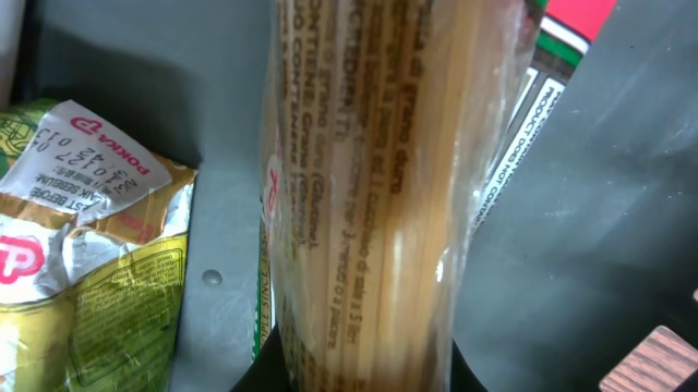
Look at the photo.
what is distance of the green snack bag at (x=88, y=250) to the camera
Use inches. ~3.2 inches
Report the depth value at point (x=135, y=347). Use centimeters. ~10.4 centimeters
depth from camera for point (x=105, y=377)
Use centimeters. ~9.6 centimeters
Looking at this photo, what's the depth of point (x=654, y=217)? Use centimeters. ~10.5 centimeters
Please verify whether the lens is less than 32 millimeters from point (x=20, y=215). No
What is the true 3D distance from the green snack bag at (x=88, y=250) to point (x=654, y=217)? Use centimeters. ~15.3 centimeters
